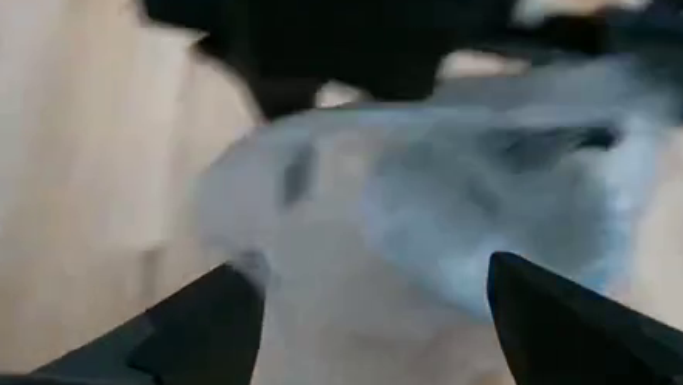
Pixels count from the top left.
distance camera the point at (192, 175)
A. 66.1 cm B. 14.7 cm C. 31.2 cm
C

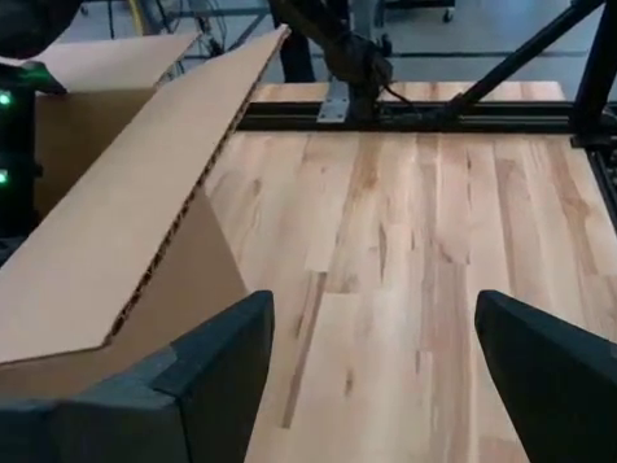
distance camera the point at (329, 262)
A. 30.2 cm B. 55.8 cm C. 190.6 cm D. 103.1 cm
B

